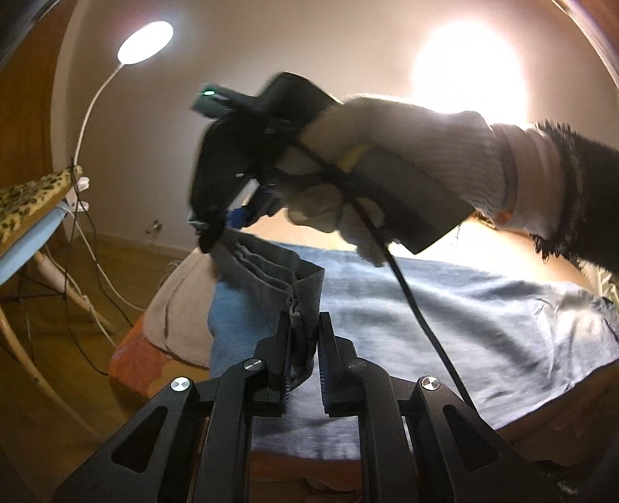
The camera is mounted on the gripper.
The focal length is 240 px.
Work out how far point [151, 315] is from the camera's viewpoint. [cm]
Looks like 17.2 centimetres.
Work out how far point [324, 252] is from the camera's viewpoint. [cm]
Looks like 25.1 centimetres.
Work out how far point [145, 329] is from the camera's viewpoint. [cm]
Looks like 16.1 centimetres.
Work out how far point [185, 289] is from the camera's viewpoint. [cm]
Looks like 19.7 centimetres.
